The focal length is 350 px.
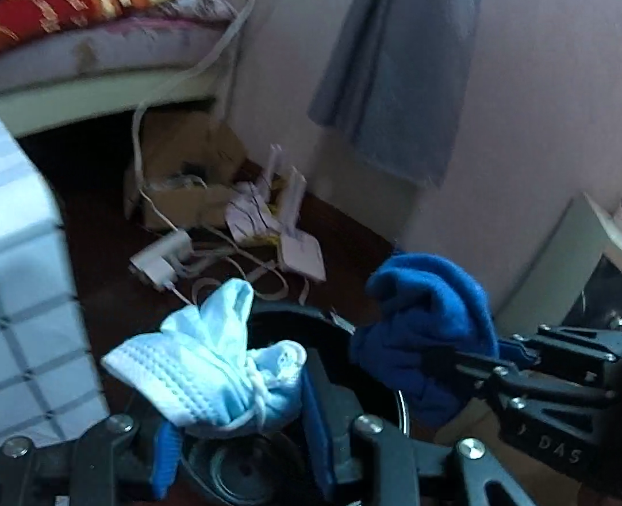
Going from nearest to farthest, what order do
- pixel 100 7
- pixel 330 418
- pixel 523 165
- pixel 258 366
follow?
1. pixel 330 418
2. pixel 258 366
3. pixel 100 7
4. pixel 523 165

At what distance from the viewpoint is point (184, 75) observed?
77.3cm

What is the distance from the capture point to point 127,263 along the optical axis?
0.67 meters

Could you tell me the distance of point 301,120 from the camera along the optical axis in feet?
2.91

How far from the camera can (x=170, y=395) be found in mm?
82

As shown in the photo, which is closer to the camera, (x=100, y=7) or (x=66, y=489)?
(x=66, y=489)

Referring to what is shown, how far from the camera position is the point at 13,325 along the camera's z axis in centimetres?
11.1

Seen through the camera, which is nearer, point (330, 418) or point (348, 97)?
point (330, 418)

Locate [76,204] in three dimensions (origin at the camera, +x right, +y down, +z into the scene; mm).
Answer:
(-604, -135, 761)

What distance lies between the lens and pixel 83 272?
0.61 meters

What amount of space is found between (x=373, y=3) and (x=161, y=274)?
65.5cm

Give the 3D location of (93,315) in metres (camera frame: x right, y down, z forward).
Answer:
(-0.391, 0.114, 0.543)

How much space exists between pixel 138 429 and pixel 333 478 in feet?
0.16

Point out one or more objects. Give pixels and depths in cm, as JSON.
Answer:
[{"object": "white power strip", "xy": [161, 259], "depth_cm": 63.5}, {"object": "crumpled pale-blue face mask", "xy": [219, 371], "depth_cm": 9.4}, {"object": "bed", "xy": [92, 49], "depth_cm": 51.9}, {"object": "grey-blue curtain", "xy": [414, 26], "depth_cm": 49.8}]

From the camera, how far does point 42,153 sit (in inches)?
32.92

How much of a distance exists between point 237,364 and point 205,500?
181 mm

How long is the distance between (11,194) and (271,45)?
90.6 cm

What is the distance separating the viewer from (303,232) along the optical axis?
857mm
